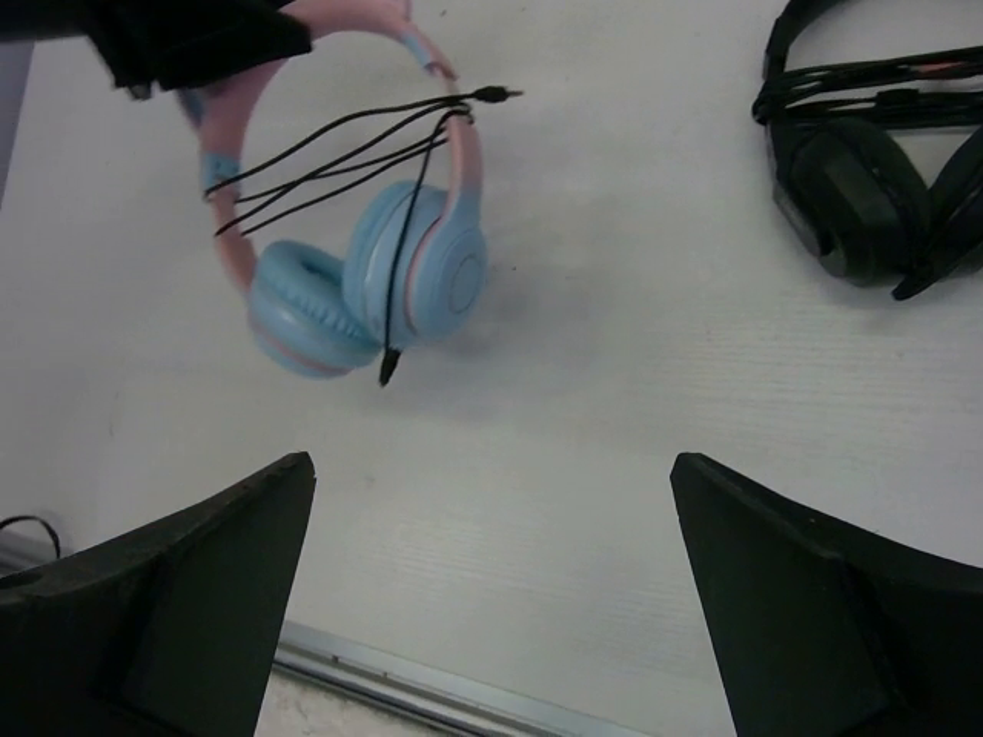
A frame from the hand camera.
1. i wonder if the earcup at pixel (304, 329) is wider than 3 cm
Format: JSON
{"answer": true}
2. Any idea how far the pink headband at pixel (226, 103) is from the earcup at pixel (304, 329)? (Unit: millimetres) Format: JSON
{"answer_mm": 157}
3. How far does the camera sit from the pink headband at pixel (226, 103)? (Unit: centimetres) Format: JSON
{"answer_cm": 35.5}
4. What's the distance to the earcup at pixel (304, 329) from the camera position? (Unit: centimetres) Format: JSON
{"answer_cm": 31.2}
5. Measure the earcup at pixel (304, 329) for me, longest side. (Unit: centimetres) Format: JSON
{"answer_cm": 7.7}
